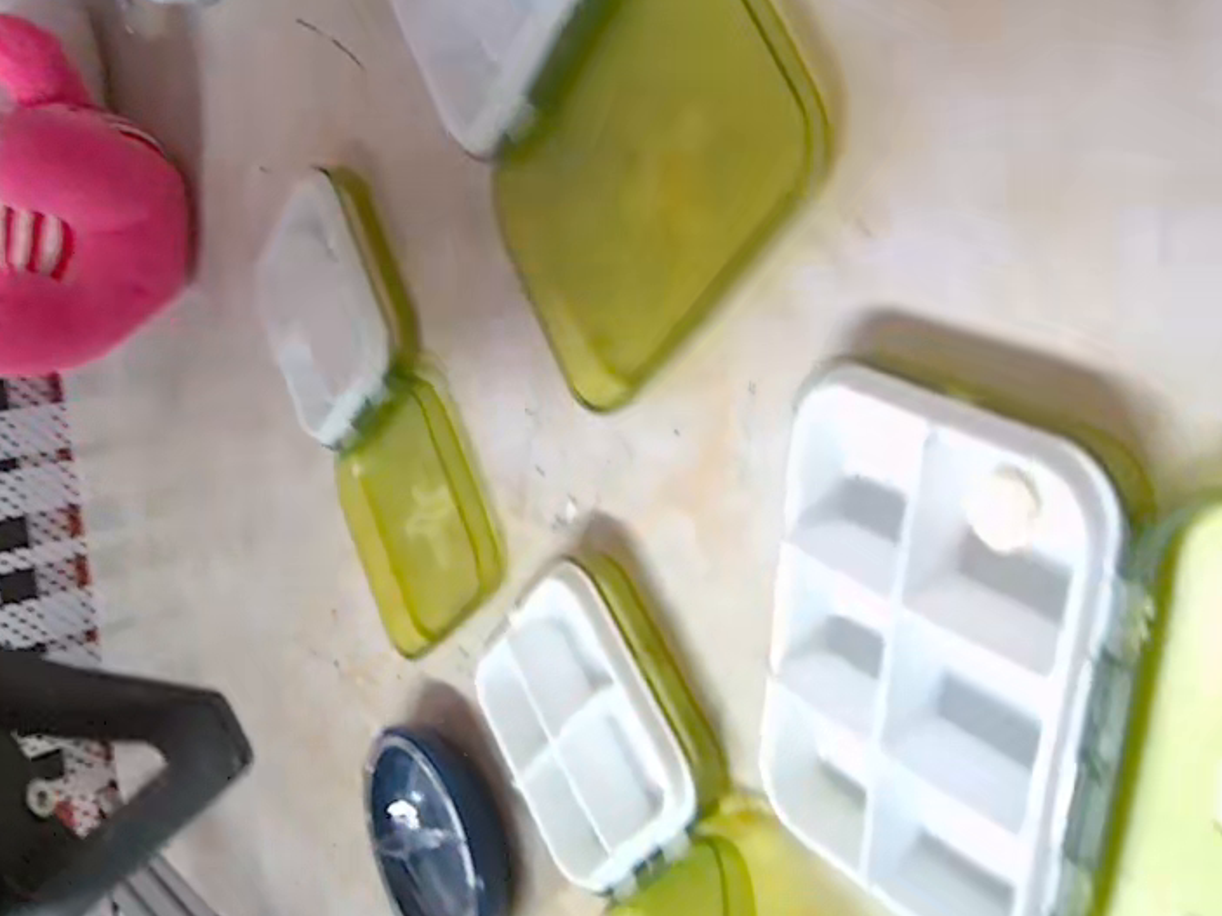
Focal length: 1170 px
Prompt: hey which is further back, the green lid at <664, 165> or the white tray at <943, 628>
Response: The green lid.

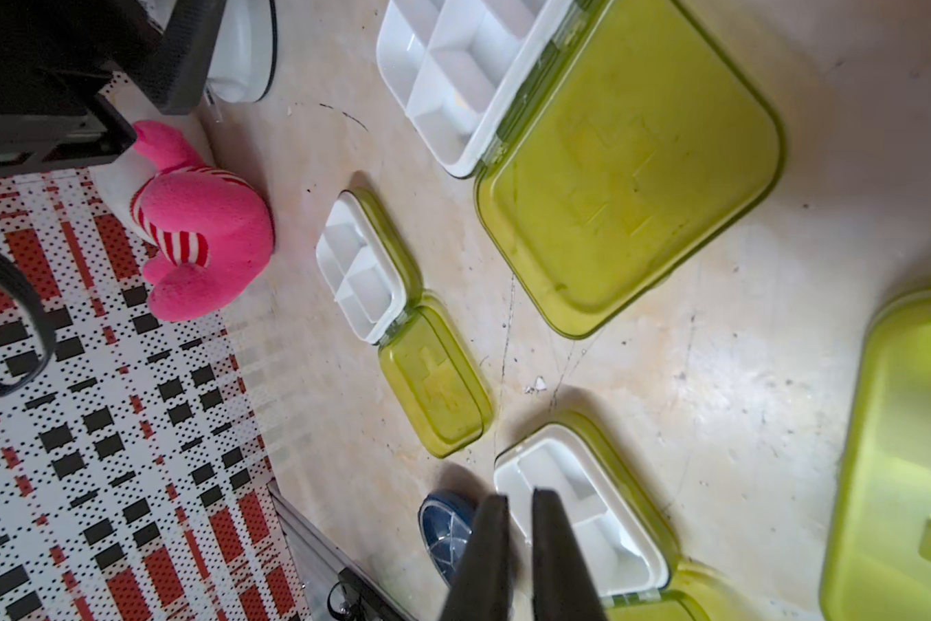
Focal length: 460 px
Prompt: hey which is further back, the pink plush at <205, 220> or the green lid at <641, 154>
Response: The pink plush.

